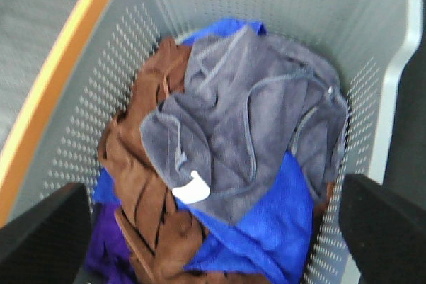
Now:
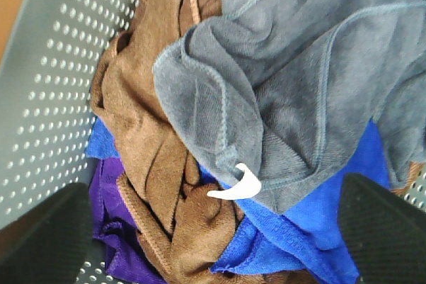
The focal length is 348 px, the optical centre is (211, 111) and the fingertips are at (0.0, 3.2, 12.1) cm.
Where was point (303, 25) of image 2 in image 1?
[234, 95]
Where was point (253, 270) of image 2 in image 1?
[216, 266]
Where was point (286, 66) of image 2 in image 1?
[227, 121]
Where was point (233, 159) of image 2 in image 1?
[189, 168]
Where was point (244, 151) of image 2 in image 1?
[196, 164]
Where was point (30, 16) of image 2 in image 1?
[67, 91]
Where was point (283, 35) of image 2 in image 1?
[223, 103]
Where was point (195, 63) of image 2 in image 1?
[164, 116]
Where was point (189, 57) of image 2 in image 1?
[161, 114]
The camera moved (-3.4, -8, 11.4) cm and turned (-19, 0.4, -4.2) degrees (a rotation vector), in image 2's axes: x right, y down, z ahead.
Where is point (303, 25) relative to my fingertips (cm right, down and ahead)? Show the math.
In image 1: (234, 95)
Lens distortion: small
With the camera's turn undone = (234, 95) rotated by (19, -0.4, 4.2) degrees = (239, -25)
Parallax in x = 239 - 303 = -64 px
Pixels from centre = 239 - 211 = 28 px
Depth = (focal length × move right - pixels from centre × move ahead) / parallax = (348 × (-3.4) - 28 × 11.4) / (-64) = (-1183.2 - 319.2) / (-64) = -1502.4 / (-64) = 23.5 cm
Right of the camera = (x - centre x) × depth / focal length = (303 - 211) × 23.5 / 348 = 6.2 cm
Down from the camera = (y - centre y) × depth / focal length = (25 - 111) × 23.5 / 348 = -5.8 cm
From the fingertips = (right, down, depth) - fingertips = (6.2, -5.8, 23.5) - (0.0, 3.2, 12.1) = (6.2, -9.0, 11.4) cm
Would closing now pinch that exact spot? no
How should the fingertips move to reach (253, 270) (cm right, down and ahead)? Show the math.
In image 1: (216, 266)
Lens distortion: small
With the camera's turn undone = (216, 266) rotated by (19, -0.4, 4.2) degrees = (207, 141)
Parallax in y = 141 - 270 = -129 px
Pixels from centre = 141 - 111 = 30 px
Depth = (focal length × move down - pixels from centre × move ahead) / parallax = (348 × (-8) - 30 × 11.4) / (-129) = (-2784 - 342) / (-129) = -3126 / (-129) = 24.2 cm
Right of the camera ≈ 2.9 cm
Down from the camera ≈ 10.9 cm
From the fingertips = (right, down, depth) - fingertips = (2.9, 10.9, 24.2) - (0.0, 3.2, 12.1) = (2.9, 7.7, 12.1) cm
Would closing now pinch that exact spot? no
